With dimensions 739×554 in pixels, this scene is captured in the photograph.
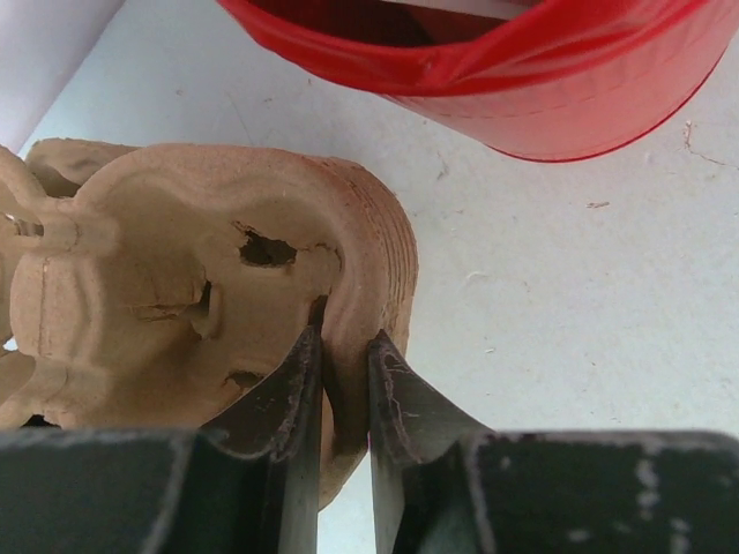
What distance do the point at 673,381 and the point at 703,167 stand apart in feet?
0.251

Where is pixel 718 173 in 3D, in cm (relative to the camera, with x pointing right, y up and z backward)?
(11.8, 3.5, -17.1)

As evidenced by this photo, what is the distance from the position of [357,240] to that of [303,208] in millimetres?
20

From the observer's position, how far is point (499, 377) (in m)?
0.213

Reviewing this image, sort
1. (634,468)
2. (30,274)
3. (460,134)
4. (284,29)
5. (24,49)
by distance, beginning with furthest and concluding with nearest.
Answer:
(24,49)
(460,134)
(30,274)
(284,29)
(634,468)

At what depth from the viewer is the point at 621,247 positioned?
0.612ft

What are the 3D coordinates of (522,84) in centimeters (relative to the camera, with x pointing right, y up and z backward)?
(2.2, 2.7, -7.1)

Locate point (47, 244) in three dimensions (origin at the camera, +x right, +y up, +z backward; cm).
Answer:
(-9.0, 0.9, -13.5)

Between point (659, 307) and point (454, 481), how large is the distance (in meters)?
0.176

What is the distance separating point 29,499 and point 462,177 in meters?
0.199

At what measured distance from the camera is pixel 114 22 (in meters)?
0.294

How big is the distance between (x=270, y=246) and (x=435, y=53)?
0.128m

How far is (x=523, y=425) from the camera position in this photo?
211 millimetres

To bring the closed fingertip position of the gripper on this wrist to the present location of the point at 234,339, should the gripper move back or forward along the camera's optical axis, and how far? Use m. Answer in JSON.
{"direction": "forward", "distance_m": 0.036}

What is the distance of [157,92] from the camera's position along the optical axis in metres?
0.285

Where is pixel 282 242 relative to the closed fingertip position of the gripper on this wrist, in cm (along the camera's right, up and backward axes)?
(-2.6, 3.1, -3.4)

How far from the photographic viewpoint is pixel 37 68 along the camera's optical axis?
0.302 meters

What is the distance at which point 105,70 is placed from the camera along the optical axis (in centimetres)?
30.2

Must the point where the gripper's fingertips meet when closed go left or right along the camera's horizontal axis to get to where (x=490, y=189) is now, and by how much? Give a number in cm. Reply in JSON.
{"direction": "right", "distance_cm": 5.6}

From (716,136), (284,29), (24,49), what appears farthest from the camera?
(24,49)

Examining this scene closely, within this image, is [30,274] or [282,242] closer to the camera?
[30,274]

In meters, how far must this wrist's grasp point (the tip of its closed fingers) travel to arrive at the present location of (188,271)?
0.069

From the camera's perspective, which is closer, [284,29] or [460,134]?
[284,29]

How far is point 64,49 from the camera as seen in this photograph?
29.8cm

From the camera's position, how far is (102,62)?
30.3 centimetres

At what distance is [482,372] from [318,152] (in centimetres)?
12.8

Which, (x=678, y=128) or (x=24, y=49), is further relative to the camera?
(x=24, y=49)
